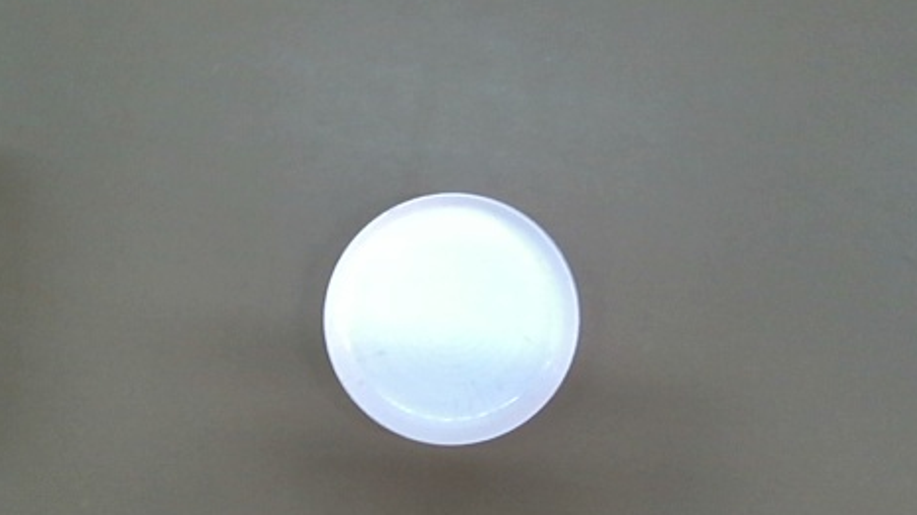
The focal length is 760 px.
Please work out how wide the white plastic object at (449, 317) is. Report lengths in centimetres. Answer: 18.6 centimetres
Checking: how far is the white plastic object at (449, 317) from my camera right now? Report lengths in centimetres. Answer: 56.9 centimetres
